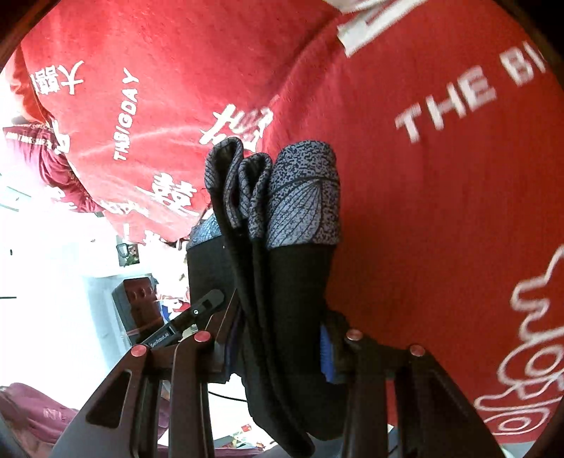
| the point at column 274, row 245 depth (from camera) (cm) | 9.5 |
| the pants at pixel column 293, row 299 distance to camera (cm) | 9.0 |
| the red blanket at pixel column 441, row 194 depth (from camera) (cm) | 11.7 |
| the red blanket at pixel column 441, row 194 distance from the point at column 281, row 238 (cm) | 12.0 |
| the point at column 279, row 68 distance to camera (cm) | 22.2 |
